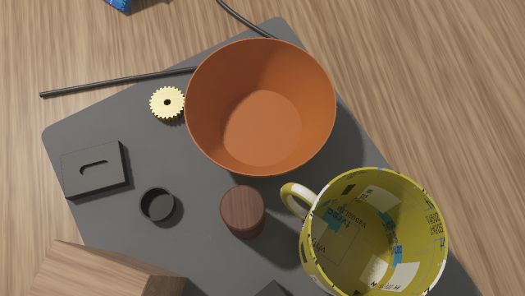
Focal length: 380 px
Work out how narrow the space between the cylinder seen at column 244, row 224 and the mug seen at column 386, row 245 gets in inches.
0.6

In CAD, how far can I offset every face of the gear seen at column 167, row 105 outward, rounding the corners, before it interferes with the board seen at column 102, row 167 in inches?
1.8

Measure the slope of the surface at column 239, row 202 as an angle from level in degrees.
0

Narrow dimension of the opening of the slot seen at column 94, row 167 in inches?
0.4

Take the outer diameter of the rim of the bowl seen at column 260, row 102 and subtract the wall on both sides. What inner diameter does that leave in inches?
5.5

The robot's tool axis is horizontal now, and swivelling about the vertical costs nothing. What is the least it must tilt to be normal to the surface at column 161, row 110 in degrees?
89

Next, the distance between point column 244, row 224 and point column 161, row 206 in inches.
4.6

